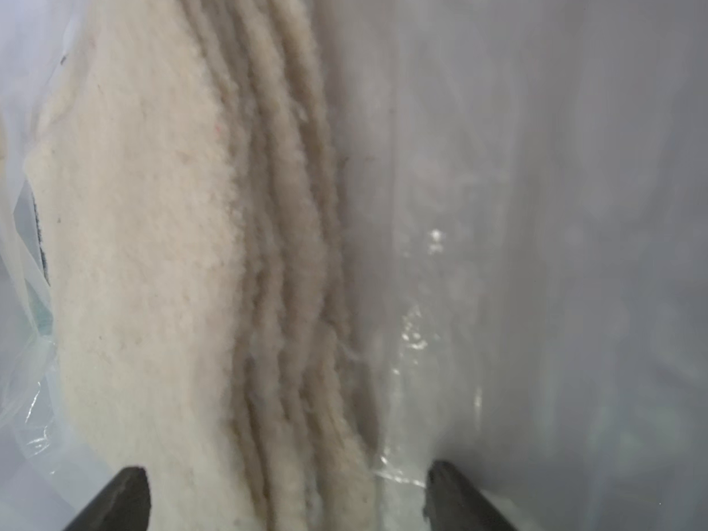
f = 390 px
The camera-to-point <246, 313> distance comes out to 96 millimeters.
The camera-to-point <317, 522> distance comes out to 102 millimeters.
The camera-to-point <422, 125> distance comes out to 90 millimeters.
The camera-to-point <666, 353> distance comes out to 72 millimeters.
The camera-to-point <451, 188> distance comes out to 89 millimeters.
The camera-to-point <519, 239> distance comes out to 83 millimeters.
